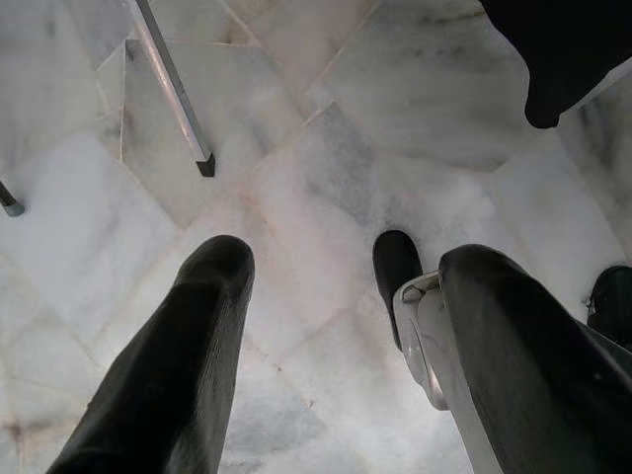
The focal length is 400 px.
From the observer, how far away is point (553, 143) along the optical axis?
60.1 centimetres

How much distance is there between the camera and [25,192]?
0.72 metres

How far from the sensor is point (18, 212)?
70.9cm

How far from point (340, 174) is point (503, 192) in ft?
0.83

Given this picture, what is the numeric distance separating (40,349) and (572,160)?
95.6 cm

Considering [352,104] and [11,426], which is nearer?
[352,104]

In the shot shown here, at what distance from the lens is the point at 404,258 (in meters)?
0.60

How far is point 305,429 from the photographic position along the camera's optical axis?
66.0cm

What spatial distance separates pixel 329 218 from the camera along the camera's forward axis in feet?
2.11

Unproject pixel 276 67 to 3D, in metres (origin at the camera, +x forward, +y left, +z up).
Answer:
(0.647, 0.072, 0.273)

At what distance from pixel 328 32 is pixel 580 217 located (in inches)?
19.09

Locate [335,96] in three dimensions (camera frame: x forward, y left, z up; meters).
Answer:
(0.636, -0.022, 0.223)

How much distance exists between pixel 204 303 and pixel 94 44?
0.80 m

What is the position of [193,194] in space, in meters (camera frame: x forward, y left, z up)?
(0.672, 0.217, 0.070)

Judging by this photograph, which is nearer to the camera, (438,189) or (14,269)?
(438,189)

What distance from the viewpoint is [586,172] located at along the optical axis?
0.60m

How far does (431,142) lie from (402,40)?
0.17 m

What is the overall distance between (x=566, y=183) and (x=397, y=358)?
0.37 meters

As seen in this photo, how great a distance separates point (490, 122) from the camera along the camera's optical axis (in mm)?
609

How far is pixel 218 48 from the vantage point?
659 millimetres
